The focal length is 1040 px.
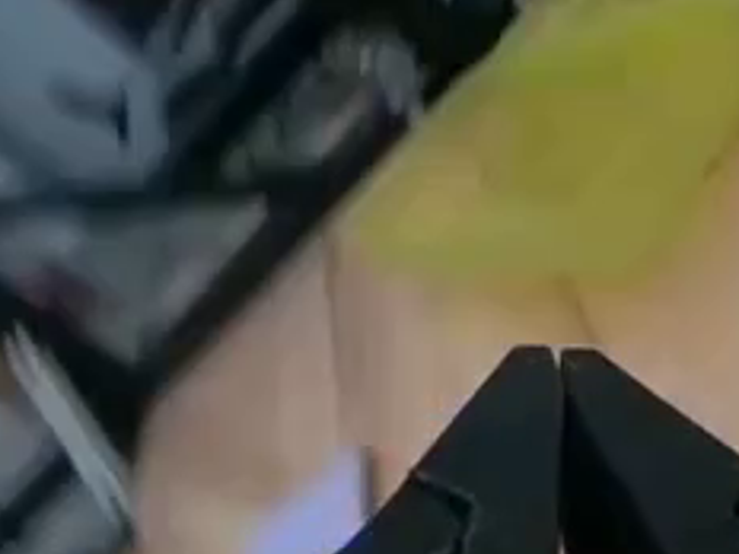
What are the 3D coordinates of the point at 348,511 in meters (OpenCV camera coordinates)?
(-0.008, 0.105, 0.476)

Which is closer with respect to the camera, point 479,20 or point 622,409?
point 622,409

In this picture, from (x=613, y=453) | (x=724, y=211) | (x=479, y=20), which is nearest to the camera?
(x=613, y=453)

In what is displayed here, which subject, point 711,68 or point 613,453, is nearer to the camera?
point 613,453

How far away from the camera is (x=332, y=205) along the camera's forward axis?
2.548 ft

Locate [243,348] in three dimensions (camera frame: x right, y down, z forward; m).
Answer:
(-0.085, 0.049, 0.738)

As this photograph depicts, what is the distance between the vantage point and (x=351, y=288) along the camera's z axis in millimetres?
650

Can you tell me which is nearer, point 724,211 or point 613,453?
point 613,453

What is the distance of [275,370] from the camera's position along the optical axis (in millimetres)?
666

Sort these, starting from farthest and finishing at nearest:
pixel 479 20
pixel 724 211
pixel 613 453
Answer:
1. pixel 479 20
2. pixel 724 211
3. pixel 613 453

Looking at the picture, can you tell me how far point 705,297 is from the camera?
0.357 m

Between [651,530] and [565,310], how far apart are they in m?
0.364

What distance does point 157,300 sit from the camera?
0.841 metres

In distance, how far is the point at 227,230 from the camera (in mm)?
840

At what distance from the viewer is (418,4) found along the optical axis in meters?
0.700

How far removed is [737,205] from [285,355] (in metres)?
0.361

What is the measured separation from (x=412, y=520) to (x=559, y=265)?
35.0 centimetres

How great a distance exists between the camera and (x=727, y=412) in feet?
1.042

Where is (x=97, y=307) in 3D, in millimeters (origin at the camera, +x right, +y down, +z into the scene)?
(-210, 22, 835)

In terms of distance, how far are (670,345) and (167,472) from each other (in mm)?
438

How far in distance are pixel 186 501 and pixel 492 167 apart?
27.7 centimetres

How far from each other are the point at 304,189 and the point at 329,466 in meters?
0.324

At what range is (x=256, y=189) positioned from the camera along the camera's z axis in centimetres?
82.6
